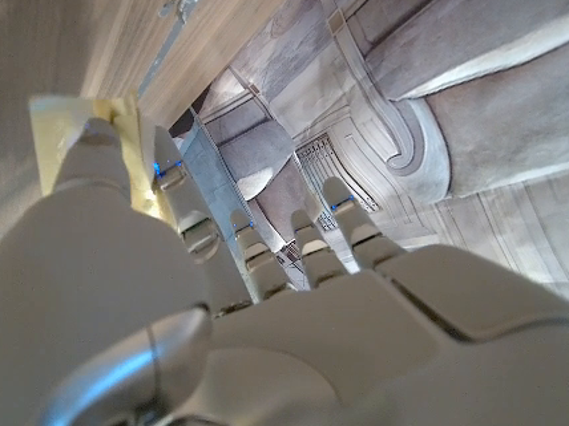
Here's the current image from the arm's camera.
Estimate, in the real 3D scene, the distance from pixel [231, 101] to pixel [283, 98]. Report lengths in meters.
0.109 meters
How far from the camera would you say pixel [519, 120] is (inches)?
17.4 inches
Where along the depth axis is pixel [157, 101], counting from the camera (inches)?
16.3 inches
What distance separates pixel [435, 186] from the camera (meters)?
0.541 meters
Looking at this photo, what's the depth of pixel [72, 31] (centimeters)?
15.2 centimeters
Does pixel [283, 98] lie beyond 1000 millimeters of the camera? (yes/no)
no
